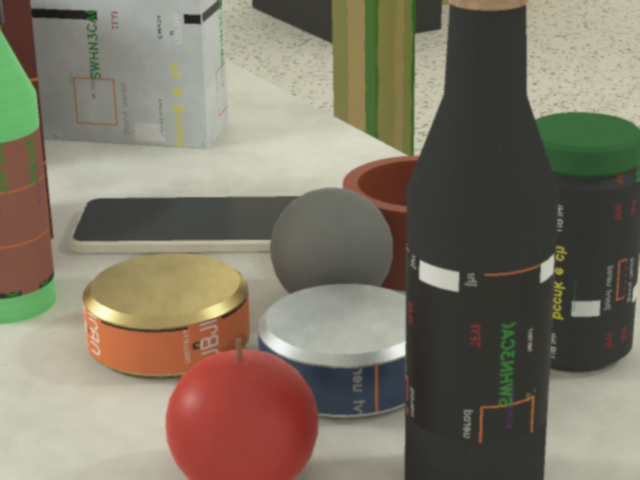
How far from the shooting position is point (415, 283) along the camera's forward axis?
56.7cm

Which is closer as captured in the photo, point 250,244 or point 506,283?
point 506,283

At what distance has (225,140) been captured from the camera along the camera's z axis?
3.429ft

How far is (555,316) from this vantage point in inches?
27.44

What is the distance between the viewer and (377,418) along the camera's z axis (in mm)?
674

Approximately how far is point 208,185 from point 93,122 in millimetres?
129

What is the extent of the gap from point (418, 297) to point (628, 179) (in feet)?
0.524

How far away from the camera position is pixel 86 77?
1027 mm

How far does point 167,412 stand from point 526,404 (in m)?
0.151

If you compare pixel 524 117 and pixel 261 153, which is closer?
pixel 524 117

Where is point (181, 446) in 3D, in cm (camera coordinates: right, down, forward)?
(-5.7, 8.6, 59.2)

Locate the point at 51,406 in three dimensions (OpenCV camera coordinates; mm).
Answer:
(-130, 80, 690)

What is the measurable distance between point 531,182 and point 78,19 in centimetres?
54.8

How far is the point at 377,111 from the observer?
2270mm

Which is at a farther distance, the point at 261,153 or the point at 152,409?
the point at 261,153

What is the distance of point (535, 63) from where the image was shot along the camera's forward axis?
11.878ft

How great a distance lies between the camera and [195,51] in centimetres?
100.1
